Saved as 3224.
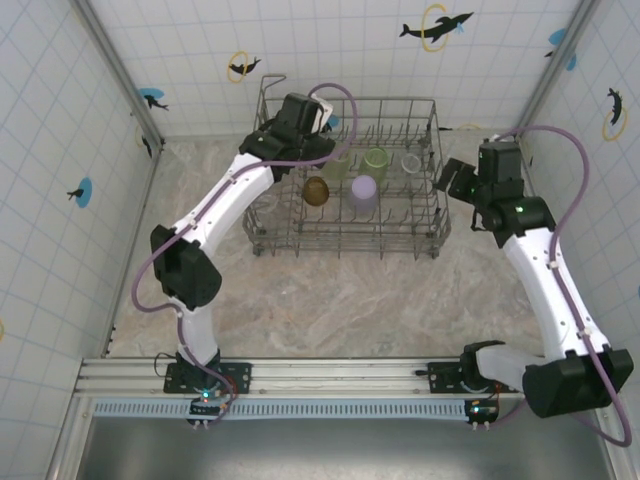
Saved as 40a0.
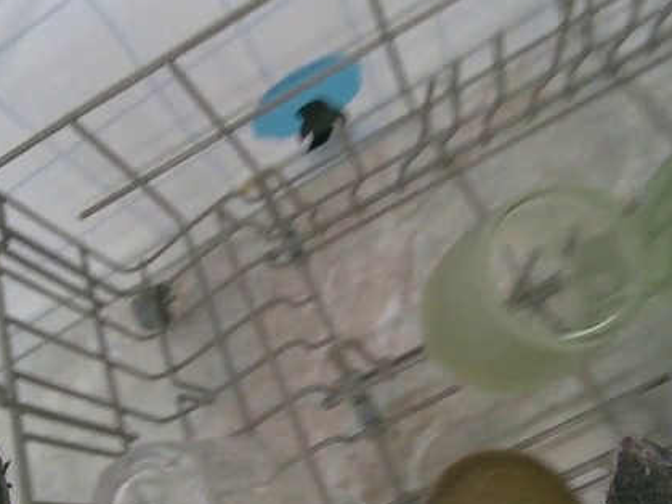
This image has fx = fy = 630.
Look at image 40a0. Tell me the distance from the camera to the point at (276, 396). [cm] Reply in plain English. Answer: Depth: 39.9 cm.
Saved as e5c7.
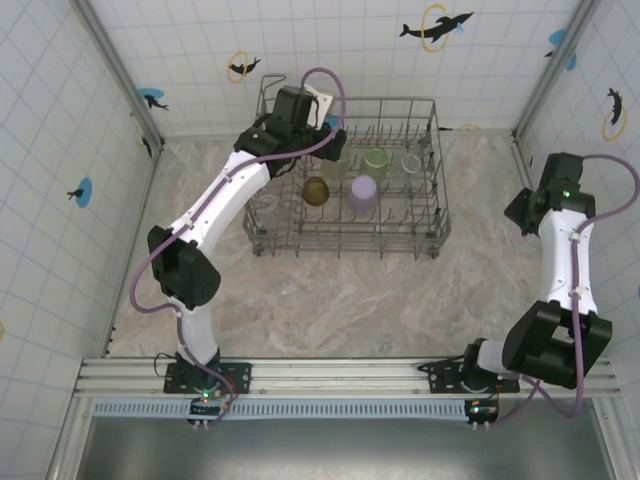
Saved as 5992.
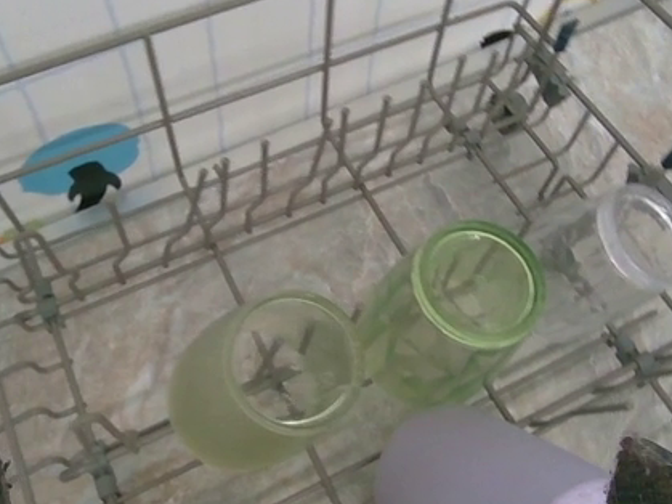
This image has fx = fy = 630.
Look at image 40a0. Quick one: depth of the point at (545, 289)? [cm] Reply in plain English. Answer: Close to 22.5 cm.
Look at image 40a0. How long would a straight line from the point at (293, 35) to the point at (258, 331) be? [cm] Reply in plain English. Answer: 19.5 cm or so.
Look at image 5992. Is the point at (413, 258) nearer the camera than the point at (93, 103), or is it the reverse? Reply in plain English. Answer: The point at (413, 258), it seems.
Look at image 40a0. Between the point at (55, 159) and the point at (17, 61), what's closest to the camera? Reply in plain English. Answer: Pretty sure it's the point at (17, 61).
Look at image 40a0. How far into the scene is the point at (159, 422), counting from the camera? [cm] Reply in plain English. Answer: I'd estimate 41.6 cm.
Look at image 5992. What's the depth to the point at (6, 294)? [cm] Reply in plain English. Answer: The camera is 41.6 cm from the point at (6, 294).
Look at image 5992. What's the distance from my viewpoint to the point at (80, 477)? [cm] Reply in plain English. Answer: Estimated at 36.3 cm.
